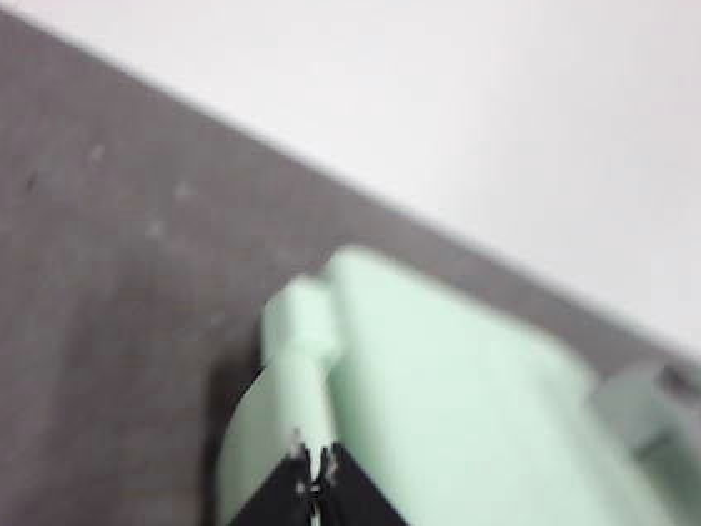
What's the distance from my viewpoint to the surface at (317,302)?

Roughly 0.320 meters from the viewpoint.

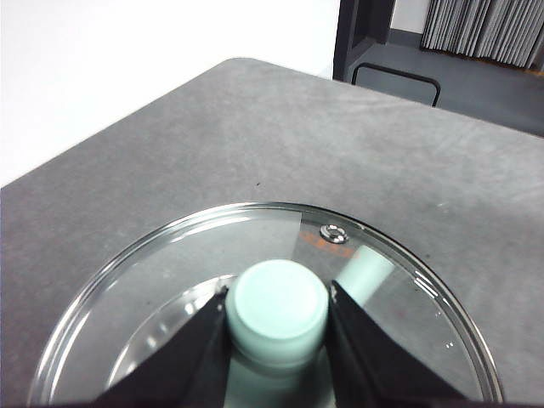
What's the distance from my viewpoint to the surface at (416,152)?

Roughly 0.630 meters from the viewpoint.

